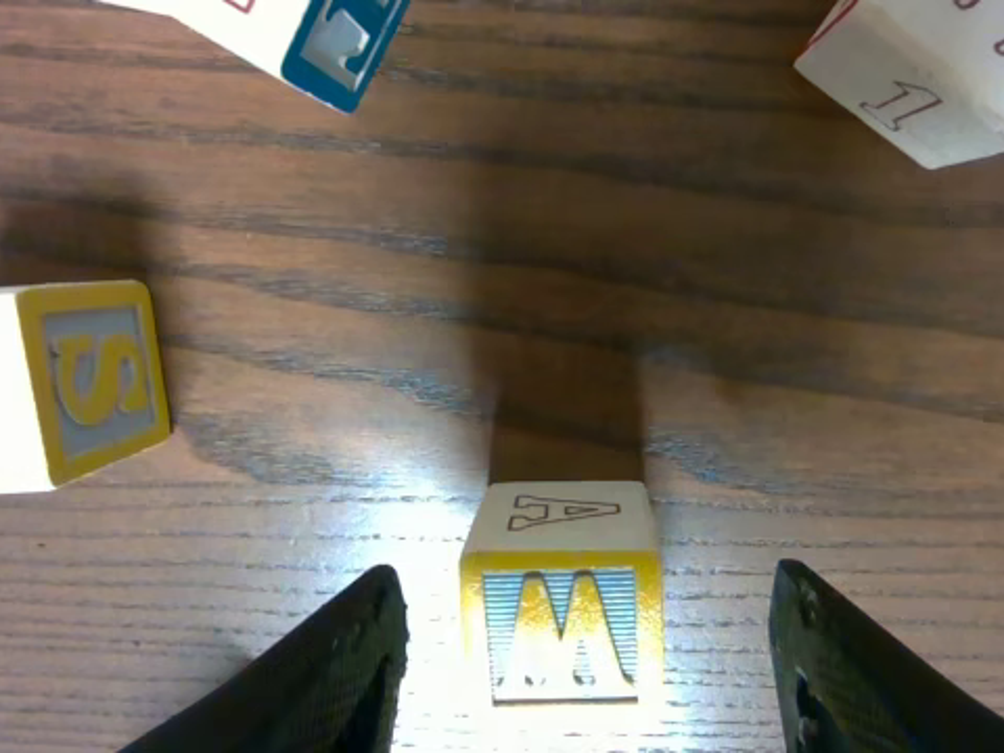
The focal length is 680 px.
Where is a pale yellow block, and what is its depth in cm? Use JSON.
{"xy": [40, 398], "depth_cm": 9.7}
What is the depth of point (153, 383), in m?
0.123
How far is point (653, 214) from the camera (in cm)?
11.9
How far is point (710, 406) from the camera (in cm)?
12.5
